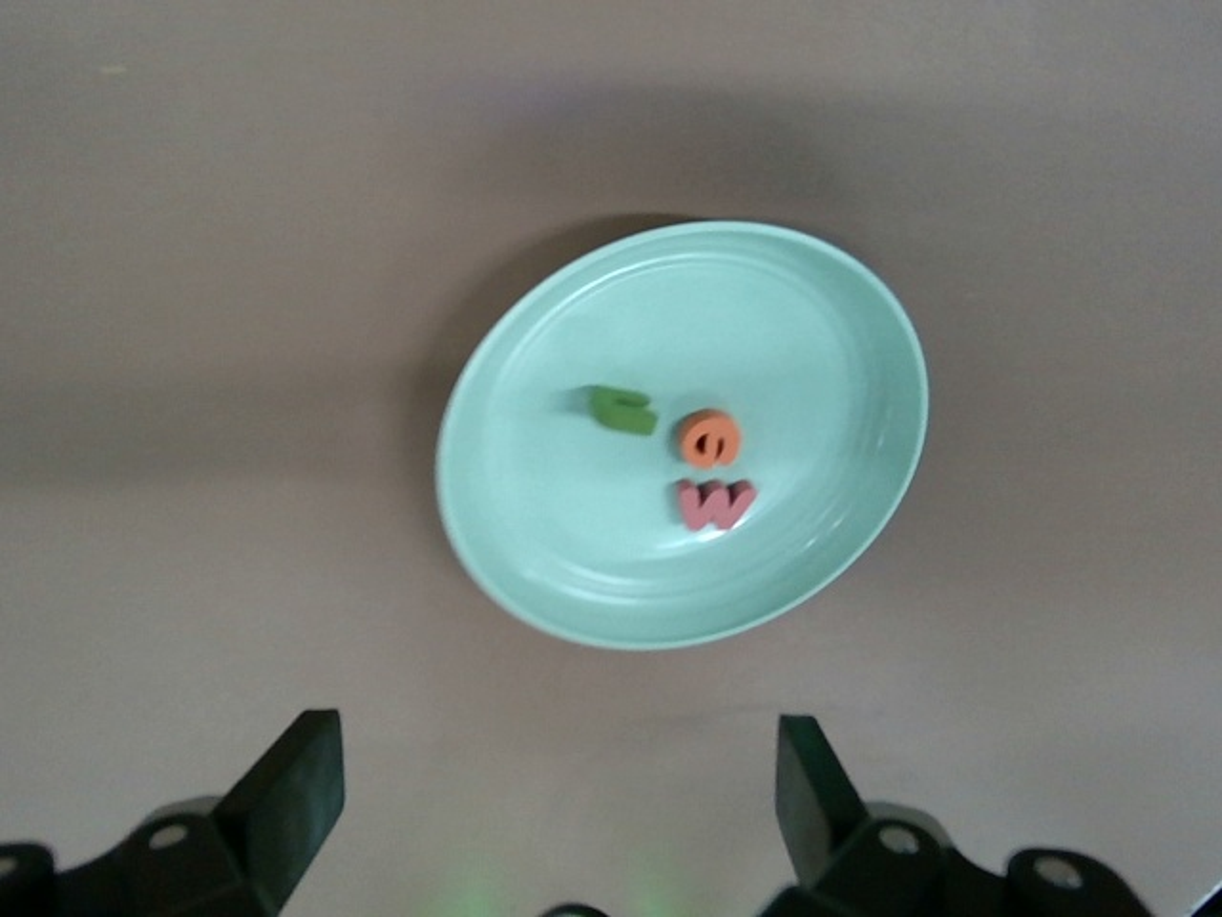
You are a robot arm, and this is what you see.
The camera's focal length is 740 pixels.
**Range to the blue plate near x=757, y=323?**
About 28.5 centimetres

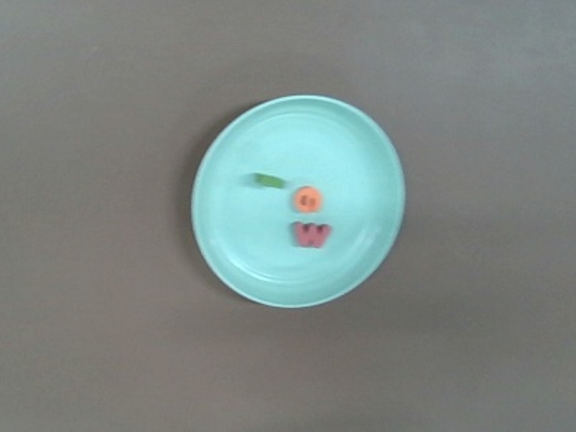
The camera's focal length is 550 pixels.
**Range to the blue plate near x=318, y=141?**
About 51.0 centimetres

